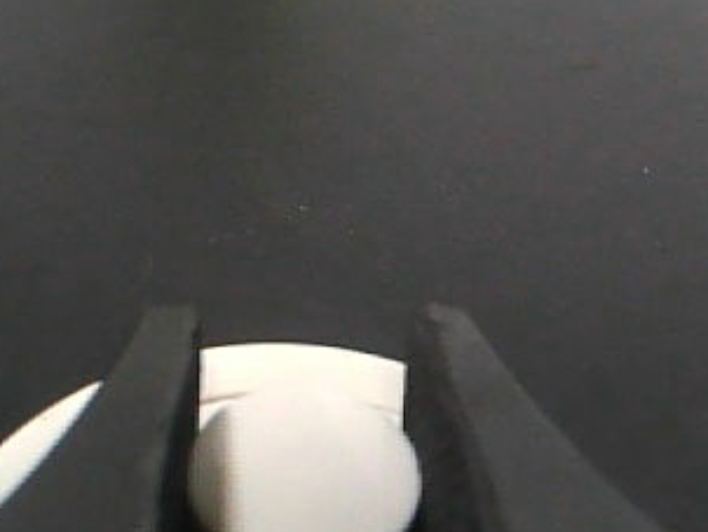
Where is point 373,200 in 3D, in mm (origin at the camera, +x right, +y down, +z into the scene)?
(11, -35, 626)

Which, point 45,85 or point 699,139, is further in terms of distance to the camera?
point 699,139

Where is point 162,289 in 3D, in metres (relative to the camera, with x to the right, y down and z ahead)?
(-0.088, 0.011, 0.537)

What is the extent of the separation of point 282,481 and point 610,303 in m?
0.493

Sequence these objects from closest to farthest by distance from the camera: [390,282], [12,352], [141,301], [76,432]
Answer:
[76,432], [12,352], [141,301], [390,282]

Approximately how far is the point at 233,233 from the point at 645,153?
0.267m

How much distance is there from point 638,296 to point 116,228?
25.9 cm

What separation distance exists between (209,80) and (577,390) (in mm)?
295

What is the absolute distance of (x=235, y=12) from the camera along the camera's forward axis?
0.759 metres

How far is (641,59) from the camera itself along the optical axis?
795mm

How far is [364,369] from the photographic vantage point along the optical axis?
222 millimetres

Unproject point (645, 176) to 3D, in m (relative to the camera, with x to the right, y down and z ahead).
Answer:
(0.169, -0.052, 0.682)

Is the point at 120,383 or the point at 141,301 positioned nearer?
the point at 120,383

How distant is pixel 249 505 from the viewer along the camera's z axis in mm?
103

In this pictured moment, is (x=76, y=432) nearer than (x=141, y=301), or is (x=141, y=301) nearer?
(x=76, y=432)

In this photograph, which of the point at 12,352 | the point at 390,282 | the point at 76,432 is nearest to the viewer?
the point at 76,432

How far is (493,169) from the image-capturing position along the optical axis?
0.665 metres

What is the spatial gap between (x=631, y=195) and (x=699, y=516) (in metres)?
0.231

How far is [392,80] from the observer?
728mm

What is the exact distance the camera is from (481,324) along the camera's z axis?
1.820 feet

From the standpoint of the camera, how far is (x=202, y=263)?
55.9 centimetres

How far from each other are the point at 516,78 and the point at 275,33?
0.526 ft

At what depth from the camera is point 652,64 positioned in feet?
2.594
